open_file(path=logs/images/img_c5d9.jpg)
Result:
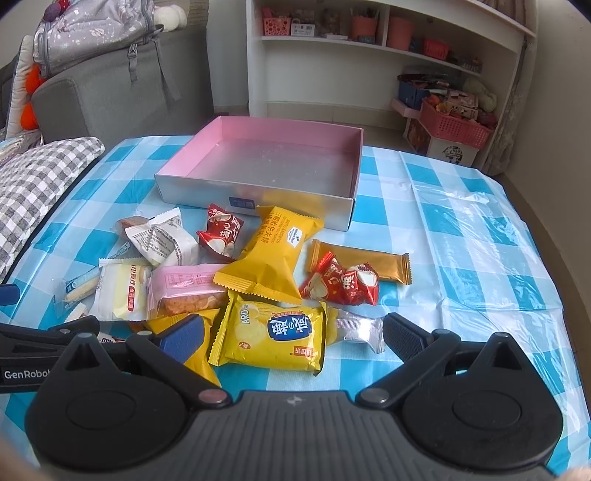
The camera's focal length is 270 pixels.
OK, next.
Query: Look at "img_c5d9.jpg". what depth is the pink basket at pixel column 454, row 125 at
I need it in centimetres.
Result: 84 cm
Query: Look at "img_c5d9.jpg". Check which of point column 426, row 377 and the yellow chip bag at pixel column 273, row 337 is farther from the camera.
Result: The yellow chip bag at pixel column 273, row 337
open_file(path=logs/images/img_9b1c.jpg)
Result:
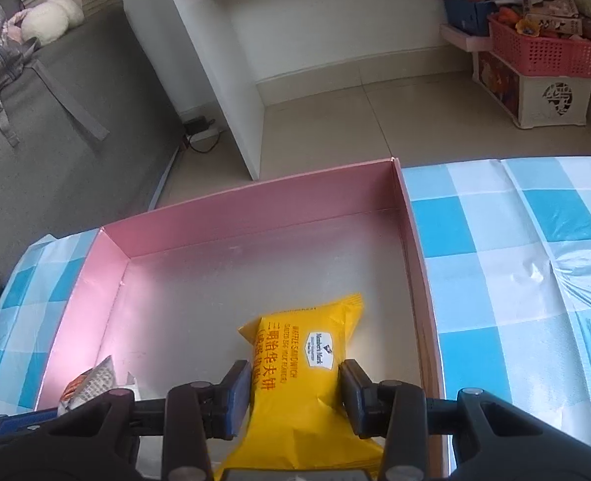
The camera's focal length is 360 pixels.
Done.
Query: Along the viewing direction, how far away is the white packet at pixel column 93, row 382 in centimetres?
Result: 17 cm
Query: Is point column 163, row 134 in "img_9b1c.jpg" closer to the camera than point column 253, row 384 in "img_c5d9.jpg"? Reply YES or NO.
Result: NO
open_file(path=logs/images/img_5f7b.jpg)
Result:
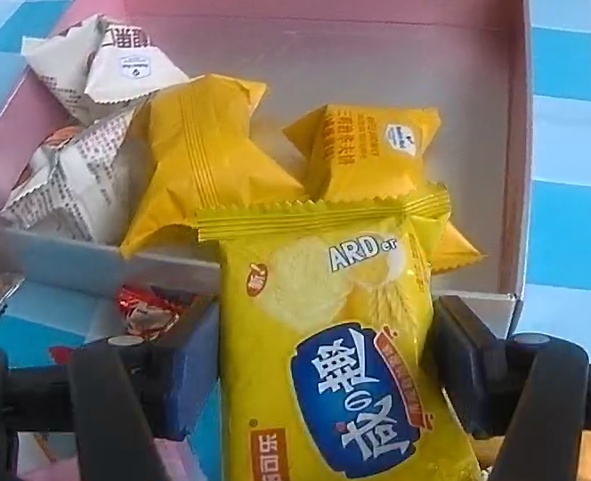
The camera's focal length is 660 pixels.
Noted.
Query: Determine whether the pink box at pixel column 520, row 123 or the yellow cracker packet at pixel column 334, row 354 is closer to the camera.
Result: The yellow cracker packet
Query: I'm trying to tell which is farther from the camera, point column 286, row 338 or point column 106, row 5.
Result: Point column 106, row 5
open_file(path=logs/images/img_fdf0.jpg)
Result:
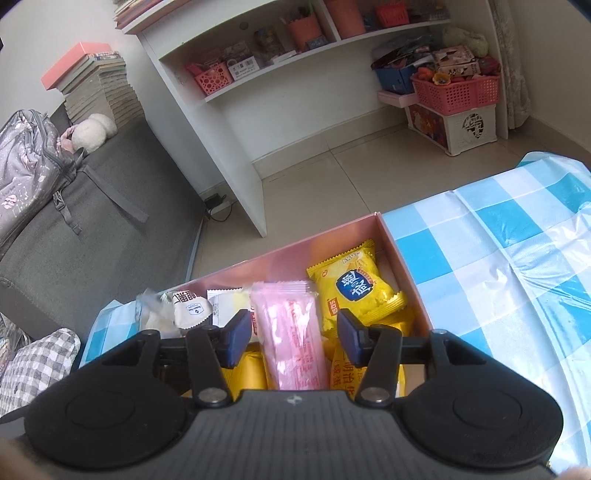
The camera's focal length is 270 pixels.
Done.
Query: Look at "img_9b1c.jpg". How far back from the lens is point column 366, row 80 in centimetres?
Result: 111 cm
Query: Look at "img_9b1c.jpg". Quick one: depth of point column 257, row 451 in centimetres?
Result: 11 cm
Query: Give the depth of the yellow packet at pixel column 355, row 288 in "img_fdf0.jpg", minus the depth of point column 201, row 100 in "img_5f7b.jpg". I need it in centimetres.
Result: -9 cm
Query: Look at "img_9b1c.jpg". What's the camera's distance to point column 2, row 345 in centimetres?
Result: 30 cm
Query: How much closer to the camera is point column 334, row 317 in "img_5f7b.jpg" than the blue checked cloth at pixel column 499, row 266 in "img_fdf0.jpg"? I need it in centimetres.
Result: 5 cm
